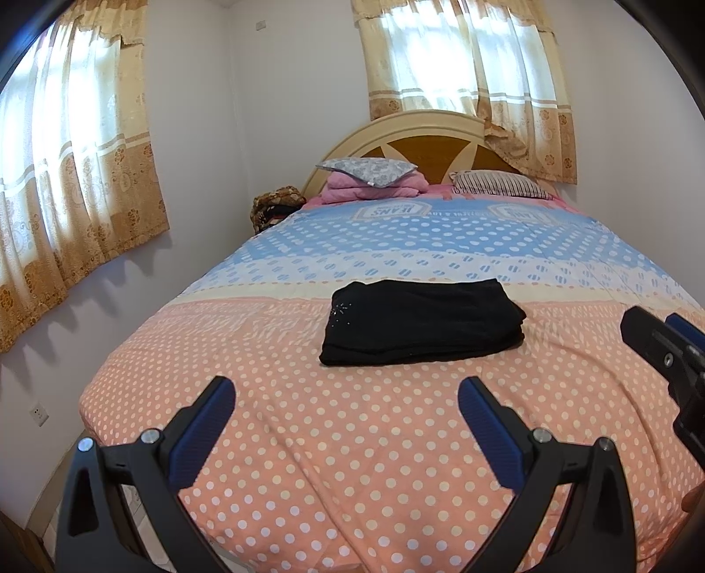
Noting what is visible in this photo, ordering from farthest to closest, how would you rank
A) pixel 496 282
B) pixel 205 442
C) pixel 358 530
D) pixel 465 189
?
pixel 465 189 → pixel 496 282 → pixel 358 530 → pixel 205 442

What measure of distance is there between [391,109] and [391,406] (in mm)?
1786

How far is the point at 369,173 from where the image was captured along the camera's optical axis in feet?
4.148

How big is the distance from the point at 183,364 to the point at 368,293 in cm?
31.9

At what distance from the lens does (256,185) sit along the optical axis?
73.78 inches

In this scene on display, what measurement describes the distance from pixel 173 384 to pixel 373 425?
29.2 cm

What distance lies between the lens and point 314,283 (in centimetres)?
56.8

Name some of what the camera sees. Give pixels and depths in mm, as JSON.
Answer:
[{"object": "polka-dot bedspread", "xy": [352, 462], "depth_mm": 222}, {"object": "headboard", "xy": [409, 132], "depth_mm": 1443}]

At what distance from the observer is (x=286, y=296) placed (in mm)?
533

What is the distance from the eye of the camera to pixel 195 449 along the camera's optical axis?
0.068 m

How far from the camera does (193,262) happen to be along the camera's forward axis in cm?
147.1

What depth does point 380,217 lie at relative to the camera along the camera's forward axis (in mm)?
963

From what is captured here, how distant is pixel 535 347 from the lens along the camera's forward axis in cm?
29.9

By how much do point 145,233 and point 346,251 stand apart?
1.097 m

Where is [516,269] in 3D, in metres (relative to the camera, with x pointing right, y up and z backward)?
(0.371, 0.071, -0.495)

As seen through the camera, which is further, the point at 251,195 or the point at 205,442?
the point at 251,195

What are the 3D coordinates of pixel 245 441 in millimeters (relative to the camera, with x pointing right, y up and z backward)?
(-105, -149, -251)

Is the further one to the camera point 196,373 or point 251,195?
point 251,195
